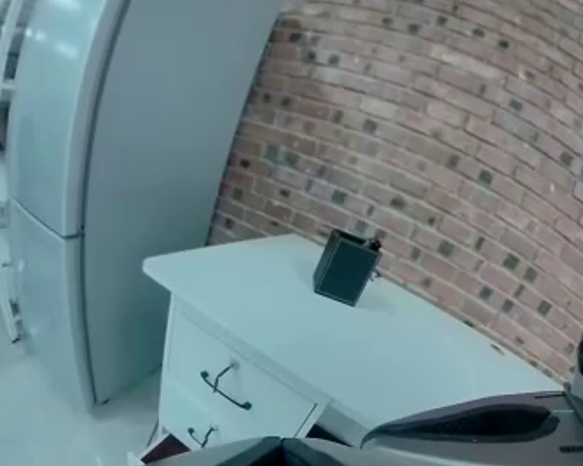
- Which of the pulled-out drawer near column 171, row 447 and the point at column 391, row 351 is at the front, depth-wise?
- The point at column 391, row 351.
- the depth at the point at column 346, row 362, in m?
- About 0.318 m from the camera.
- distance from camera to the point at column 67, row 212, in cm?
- Looks like 45.6 cm.
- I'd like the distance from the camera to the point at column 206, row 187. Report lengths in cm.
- It's 87.7 cm away.
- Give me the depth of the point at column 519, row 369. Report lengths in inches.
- The camera is 21.4 in from the point at column 519, row 369.
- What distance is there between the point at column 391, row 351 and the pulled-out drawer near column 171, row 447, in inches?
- It comes to 25.4 in.
